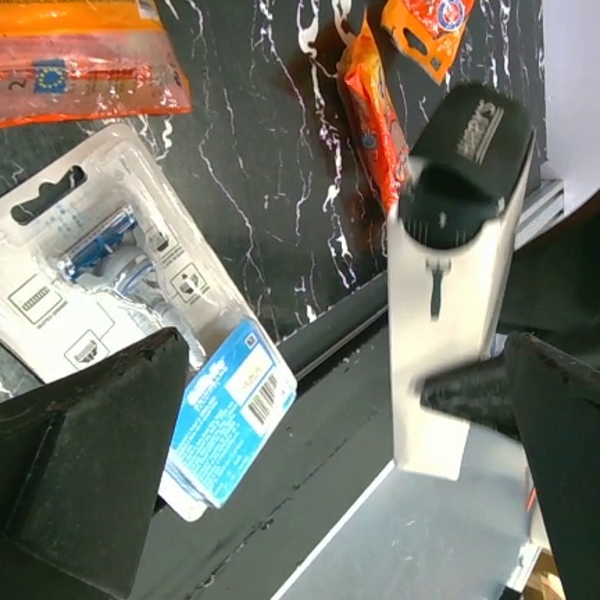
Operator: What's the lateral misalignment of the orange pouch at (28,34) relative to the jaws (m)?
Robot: left 0.115
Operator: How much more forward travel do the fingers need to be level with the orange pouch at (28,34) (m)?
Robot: 0.105
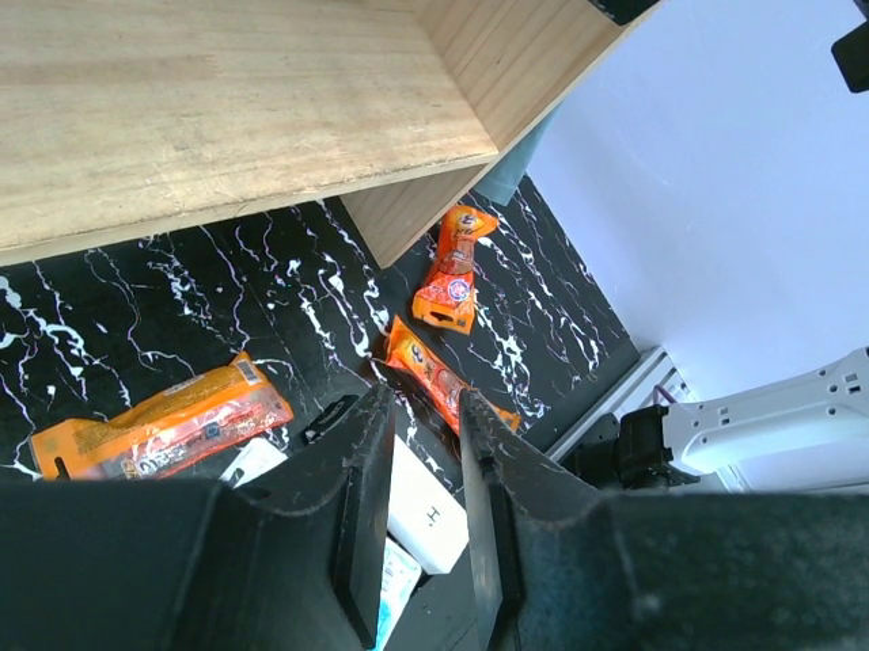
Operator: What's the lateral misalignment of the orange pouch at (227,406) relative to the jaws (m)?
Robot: left 0.168
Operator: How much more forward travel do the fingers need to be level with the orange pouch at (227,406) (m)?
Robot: 0.147
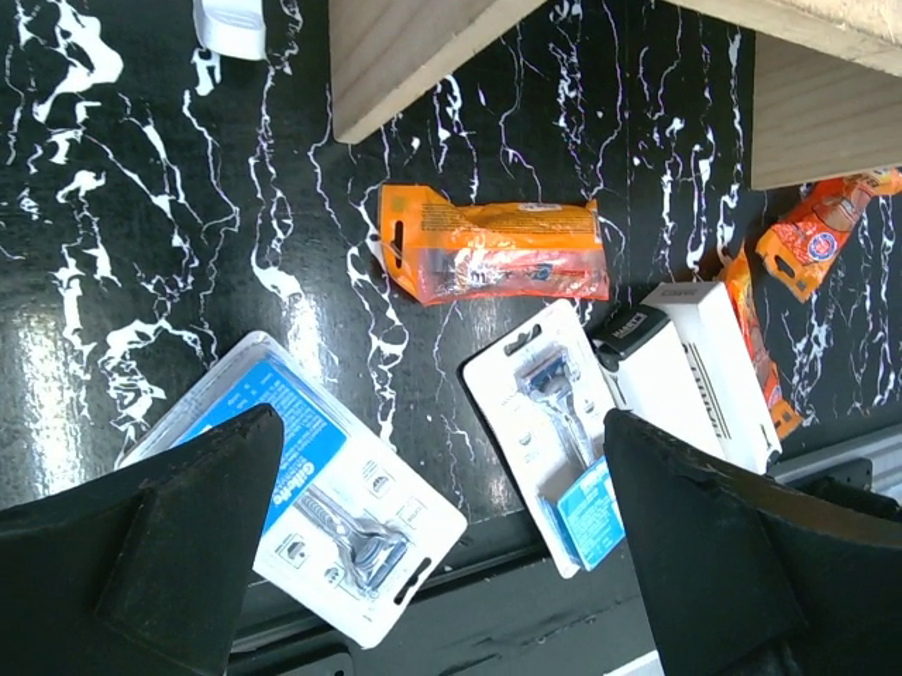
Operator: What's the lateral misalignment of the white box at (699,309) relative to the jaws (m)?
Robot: right 0.178
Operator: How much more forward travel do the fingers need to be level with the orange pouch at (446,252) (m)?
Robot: 0.179
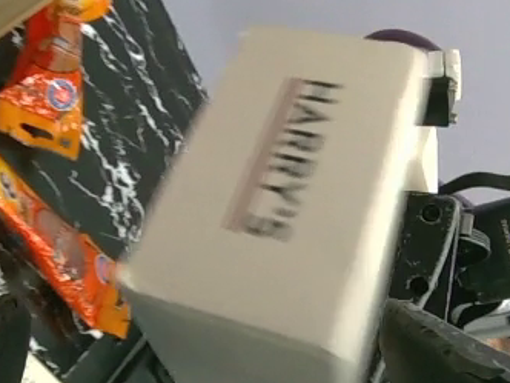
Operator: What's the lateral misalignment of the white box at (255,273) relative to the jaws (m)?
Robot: right 0.007
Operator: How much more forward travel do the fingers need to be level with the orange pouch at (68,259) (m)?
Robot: 0.195
